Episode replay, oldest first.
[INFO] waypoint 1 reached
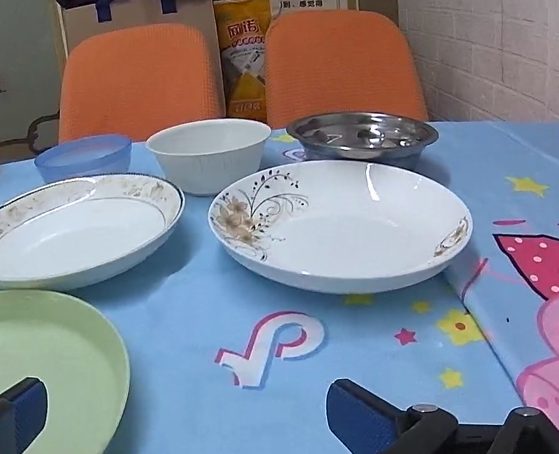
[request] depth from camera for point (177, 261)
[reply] 12.6 inches
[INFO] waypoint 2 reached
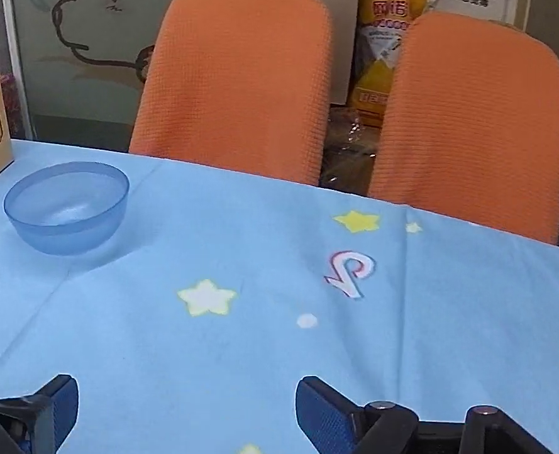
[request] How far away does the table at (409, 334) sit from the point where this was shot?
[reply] 12.2 inches
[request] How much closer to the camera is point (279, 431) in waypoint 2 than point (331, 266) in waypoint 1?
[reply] 2.7 inches
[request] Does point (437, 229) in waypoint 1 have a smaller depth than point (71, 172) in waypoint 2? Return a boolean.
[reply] True
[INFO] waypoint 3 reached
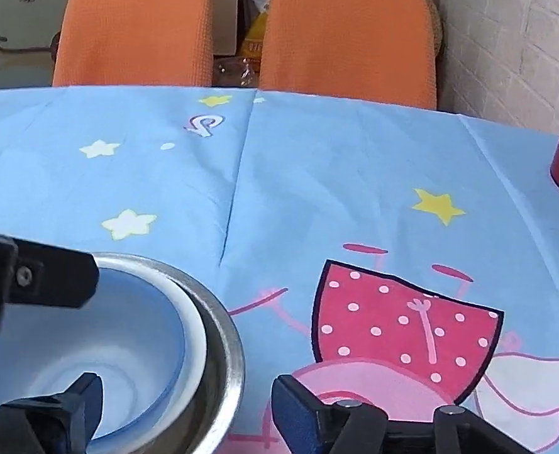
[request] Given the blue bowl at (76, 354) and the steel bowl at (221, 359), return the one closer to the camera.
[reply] The steel bowl
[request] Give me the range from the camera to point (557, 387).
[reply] 9.3 inches
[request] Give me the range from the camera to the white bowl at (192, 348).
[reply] 6.2 inches
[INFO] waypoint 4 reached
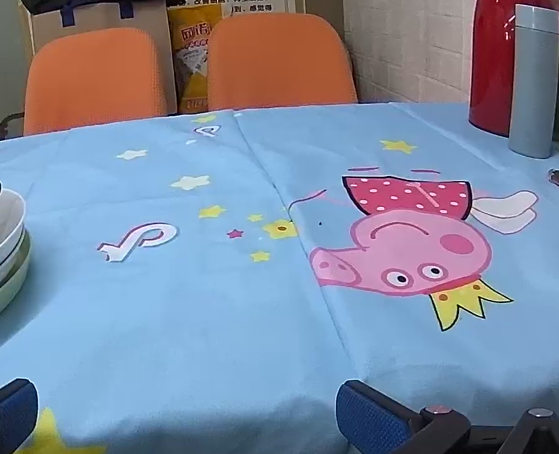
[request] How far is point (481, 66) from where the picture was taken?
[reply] 24.2 inches
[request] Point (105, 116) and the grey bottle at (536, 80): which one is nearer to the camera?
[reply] The grey bottle at (536, 80)
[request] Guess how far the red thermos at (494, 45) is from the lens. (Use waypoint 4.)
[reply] 23.0 inches
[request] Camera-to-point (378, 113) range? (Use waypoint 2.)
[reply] 44.9 inches
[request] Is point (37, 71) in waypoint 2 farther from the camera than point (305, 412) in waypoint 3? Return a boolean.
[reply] True
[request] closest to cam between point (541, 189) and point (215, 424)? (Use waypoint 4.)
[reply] Point (215, 424)
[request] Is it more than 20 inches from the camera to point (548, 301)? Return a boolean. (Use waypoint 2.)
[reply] False
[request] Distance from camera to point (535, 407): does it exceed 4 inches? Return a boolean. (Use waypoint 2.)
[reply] True
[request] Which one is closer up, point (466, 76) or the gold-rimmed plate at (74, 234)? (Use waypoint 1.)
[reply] The gold-rimmed plate at (74, 234)
